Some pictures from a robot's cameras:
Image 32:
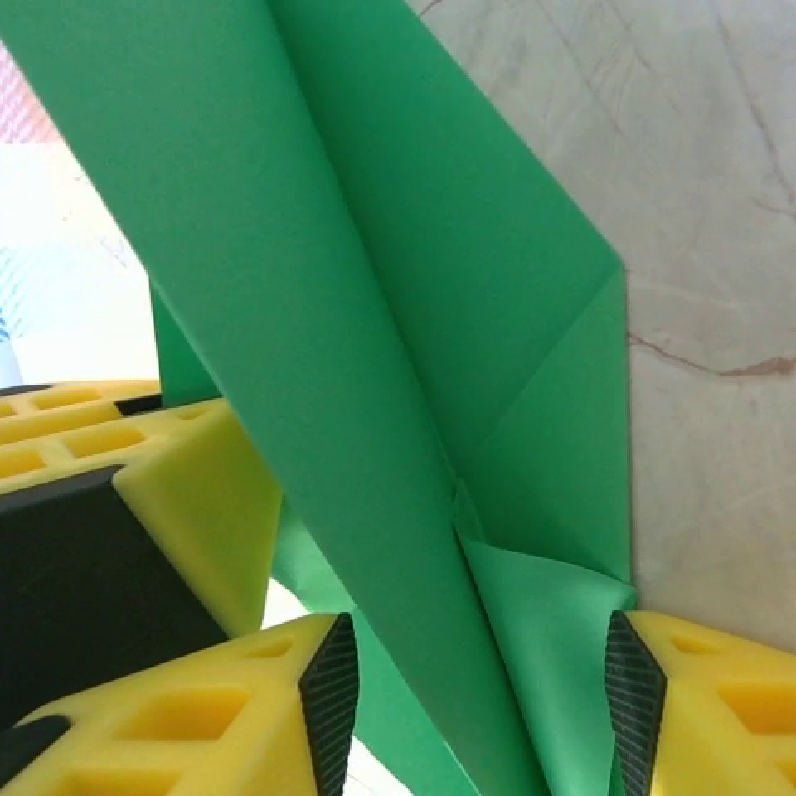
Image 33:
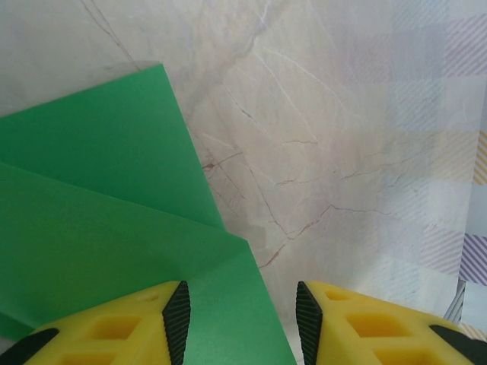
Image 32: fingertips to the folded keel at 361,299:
2.2 inches
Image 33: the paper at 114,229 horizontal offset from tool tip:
left: 1.3 inches
